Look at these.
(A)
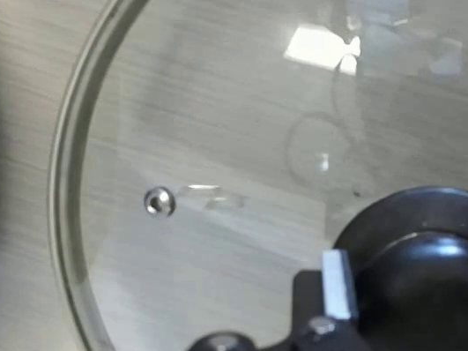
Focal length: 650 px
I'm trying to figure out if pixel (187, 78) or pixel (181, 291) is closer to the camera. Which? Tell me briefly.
It's pixel (187, 78).

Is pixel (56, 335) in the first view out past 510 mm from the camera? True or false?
False

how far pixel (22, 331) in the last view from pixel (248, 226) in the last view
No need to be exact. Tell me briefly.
133 mm

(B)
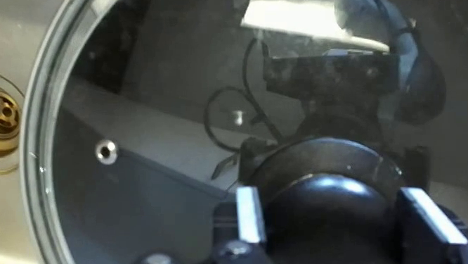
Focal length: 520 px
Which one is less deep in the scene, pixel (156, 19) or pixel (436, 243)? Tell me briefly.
Pixel (436, 243), I think.

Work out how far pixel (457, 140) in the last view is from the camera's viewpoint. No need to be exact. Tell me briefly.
Roughly 209 mm.

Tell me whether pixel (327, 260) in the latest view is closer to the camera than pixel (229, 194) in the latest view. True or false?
True

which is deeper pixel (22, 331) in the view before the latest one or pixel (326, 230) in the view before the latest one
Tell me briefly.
I think pixel (22, 331) in the view before the latest one.

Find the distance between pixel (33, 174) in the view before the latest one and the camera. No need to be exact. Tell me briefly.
282 mm or so.

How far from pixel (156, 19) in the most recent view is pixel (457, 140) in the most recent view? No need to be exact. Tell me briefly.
I get 131 mm.

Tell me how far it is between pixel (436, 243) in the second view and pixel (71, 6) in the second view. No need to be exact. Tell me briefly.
Best guess: 157 mm.

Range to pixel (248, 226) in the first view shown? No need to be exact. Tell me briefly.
The depth is 260 mm.

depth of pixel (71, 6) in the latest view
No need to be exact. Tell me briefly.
204 mm or so.

